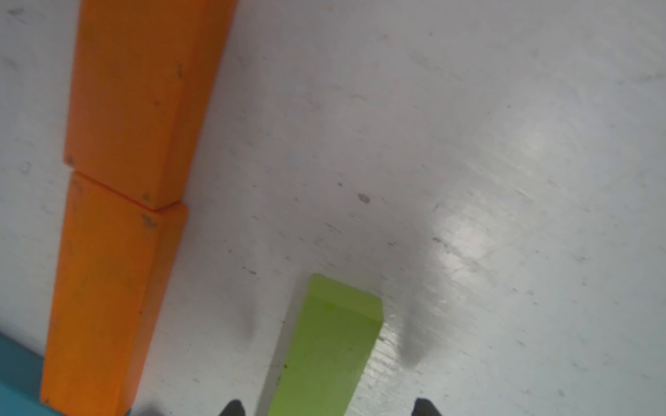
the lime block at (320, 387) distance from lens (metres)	0.09
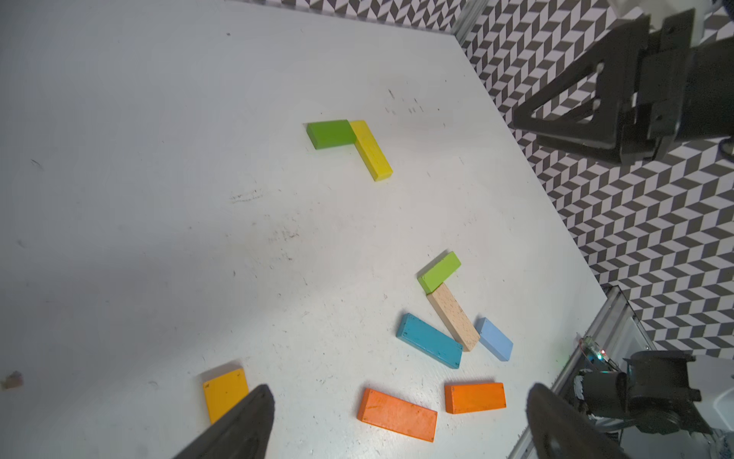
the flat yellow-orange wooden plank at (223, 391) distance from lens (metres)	0.21
